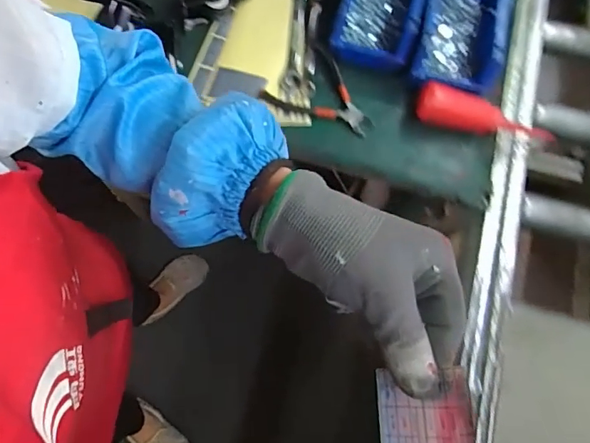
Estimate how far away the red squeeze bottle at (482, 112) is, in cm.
61.6
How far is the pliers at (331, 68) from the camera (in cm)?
62.7
